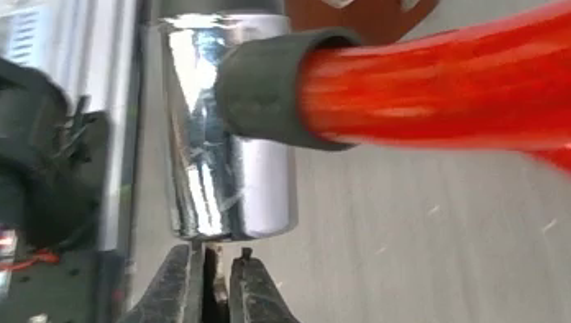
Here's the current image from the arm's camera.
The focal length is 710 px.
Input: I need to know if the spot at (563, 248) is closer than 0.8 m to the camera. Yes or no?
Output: yes
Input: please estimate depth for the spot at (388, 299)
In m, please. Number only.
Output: 0.460
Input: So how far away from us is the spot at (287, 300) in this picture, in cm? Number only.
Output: 47.3
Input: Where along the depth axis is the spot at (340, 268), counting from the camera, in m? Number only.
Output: 0.479
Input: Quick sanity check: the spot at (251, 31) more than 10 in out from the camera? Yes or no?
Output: no
